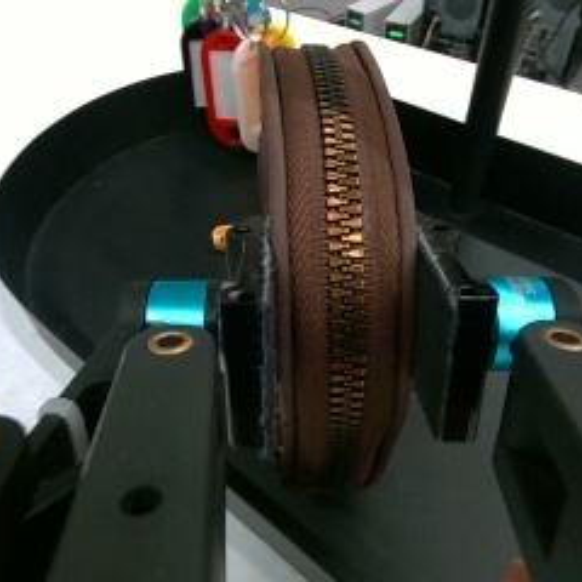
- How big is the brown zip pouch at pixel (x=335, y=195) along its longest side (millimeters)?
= 93
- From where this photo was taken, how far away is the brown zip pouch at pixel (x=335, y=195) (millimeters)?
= 89
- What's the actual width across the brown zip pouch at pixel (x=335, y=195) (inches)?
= 1.0
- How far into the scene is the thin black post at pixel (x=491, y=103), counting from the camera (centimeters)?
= 16.9
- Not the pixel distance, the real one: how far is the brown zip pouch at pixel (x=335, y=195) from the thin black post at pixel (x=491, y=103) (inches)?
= 4.2
